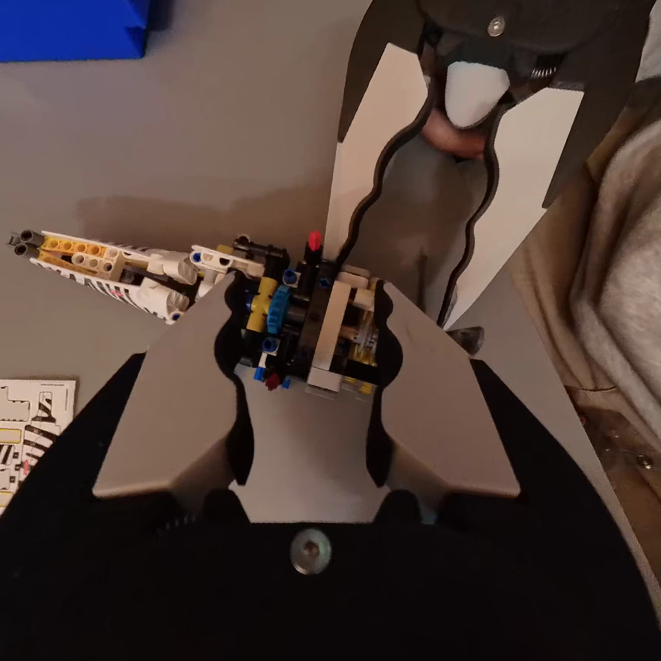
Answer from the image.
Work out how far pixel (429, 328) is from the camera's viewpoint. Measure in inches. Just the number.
4.1
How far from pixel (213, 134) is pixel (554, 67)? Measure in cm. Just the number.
19.4
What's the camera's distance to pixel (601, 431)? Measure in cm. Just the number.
28.4
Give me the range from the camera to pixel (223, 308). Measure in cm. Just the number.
11.0
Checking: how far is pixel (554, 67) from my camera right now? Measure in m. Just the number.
0.127
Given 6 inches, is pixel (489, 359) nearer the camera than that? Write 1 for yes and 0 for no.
0
